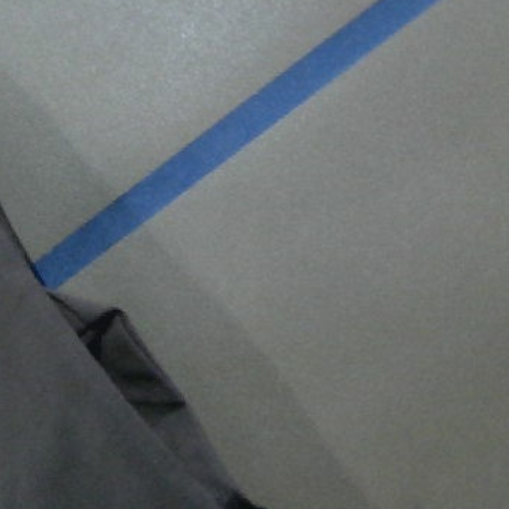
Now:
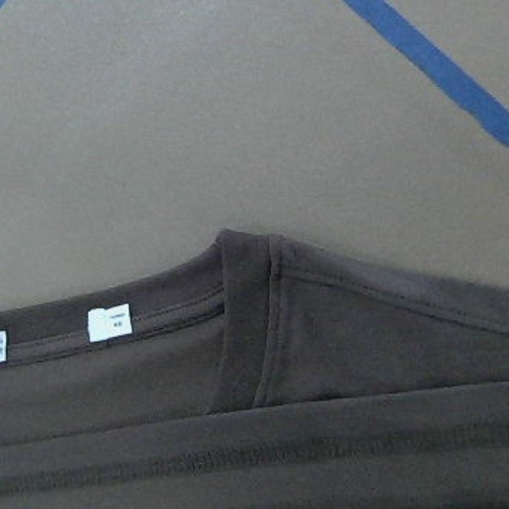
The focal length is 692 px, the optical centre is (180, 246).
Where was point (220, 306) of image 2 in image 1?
out of view
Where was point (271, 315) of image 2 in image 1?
out of view
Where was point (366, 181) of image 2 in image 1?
out of view
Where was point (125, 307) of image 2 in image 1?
out of view
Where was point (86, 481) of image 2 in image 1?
out of view
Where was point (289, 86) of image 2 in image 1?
out of view
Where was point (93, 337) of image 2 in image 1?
out of view
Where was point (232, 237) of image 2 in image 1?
out of view
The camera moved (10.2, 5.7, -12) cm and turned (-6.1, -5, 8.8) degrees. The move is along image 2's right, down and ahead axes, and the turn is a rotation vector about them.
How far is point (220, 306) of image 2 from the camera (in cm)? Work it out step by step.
Same point in image 1: out of view, so can't triangulate
Estimated depth ≈ 27.4 cm
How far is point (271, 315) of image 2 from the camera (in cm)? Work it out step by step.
Same point in image 1: out of view, so can't triangulate
Estimated depth ≈ 26.8 cm
